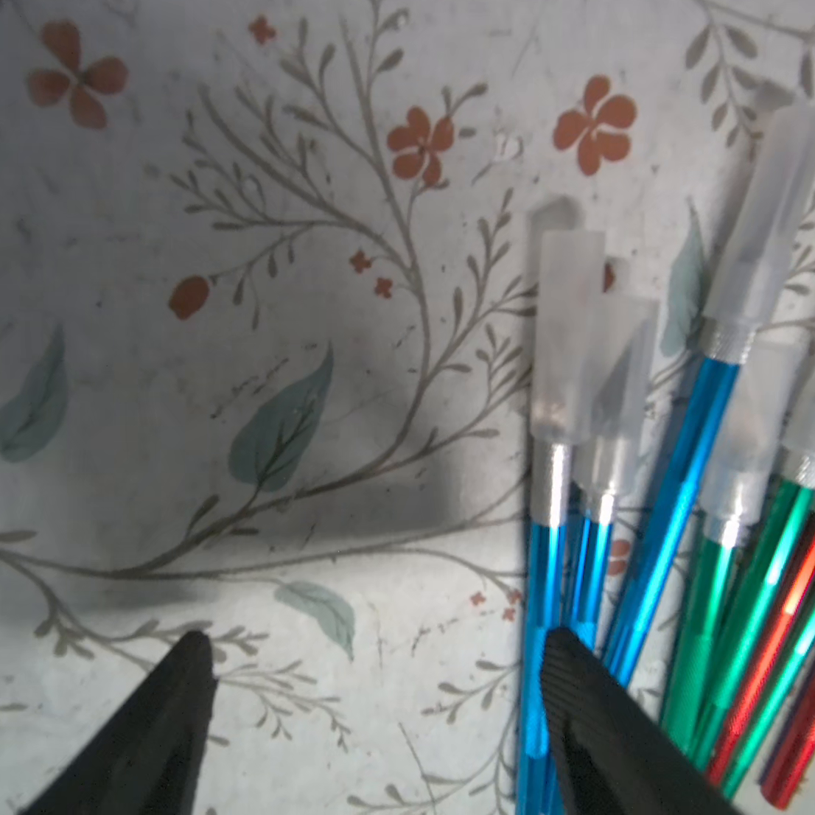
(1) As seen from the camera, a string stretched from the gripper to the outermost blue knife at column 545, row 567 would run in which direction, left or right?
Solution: right
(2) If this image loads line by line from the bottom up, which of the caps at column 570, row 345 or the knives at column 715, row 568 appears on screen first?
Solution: the knives
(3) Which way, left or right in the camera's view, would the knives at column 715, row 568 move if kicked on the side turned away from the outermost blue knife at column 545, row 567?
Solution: left
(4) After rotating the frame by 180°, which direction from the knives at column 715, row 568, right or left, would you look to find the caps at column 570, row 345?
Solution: right
